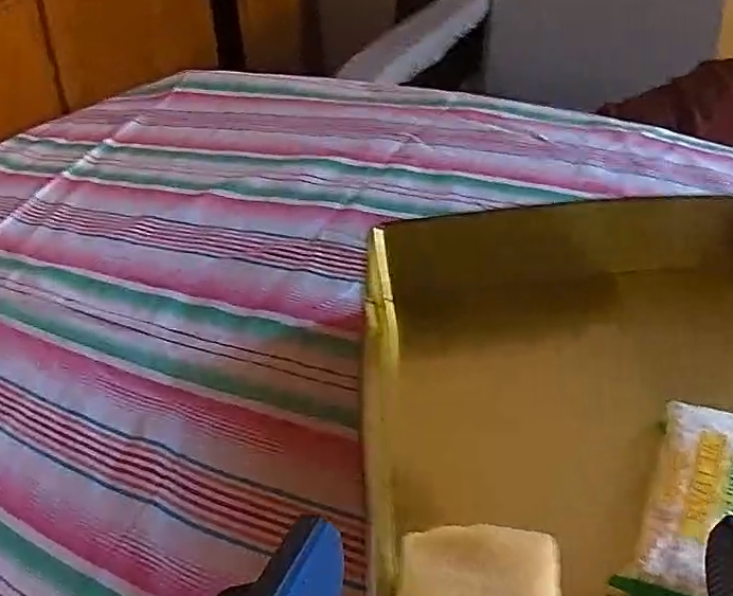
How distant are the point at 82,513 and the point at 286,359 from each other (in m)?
0.14

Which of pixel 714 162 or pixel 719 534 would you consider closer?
pixel 719 534

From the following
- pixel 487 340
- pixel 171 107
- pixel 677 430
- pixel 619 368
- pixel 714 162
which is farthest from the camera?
pixel 171 107

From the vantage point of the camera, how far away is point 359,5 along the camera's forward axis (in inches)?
55.45

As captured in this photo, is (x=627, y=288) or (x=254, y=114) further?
(x=254, y=114)

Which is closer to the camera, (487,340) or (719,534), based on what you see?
(719,534)

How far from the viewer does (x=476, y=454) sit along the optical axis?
0.29m

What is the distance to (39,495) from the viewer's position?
0.997ft

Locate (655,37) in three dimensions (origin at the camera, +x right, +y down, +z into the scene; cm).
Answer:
(42.7, -42.0, 89.1)

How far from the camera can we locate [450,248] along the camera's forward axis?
0.36 metres

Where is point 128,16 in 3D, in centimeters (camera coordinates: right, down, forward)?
(-40.7, -45.1, 94.5)

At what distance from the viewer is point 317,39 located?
146.3 centimetres

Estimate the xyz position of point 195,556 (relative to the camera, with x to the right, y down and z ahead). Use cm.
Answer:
(-8.0, 11.0, 26.7)

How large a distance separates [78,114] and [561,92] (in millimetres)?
739

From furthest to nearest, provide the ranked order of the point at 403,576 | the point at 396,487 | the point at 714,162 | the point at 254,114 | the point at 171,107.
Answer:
the point at 171,107 > the point at 254,114 > the point at 714,162 > the point at 396,487 > the point at 403,576

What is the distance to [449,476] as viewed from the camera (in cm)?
28.0

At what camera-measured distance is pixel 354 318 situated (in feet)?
1.23

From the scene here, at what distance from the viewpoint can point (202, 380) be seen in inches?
13.92

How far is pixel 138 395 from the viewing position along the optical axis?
35.2cm

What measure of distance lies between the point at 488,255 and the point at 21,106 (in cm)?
76.2

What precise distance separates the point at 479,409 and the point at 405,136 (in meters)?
0.31

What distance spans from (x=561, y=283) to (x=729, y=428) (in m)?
0.15

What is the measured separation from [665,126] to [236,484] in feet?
1.70
